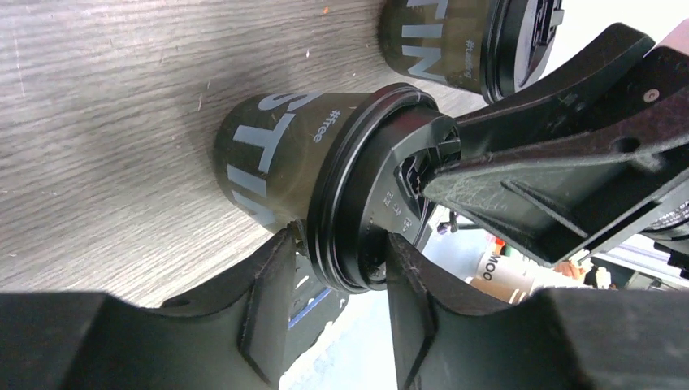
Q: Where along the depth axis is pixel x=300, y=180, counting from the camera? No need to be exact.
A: Pixel x=300, y=180 sits about 14 centimetres away.
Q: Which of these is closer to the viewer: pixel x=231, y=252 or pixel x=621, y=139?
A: Pixel x=621, y=139 is closer to the camera.
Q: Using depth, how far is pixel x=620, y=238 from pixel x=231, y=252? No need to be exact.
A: Looks like 21 centimetres.
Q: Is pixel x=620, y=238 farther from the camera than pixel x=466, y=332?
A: yep
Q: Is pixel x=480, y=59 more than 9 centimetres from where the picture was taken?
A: yep
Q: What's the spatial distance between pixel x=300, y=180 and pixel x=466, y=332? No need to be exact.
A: Roughly 10 centimetres in a straight line.
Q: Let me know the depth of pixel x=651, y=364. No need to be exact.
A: Depth: 3 centimetres.
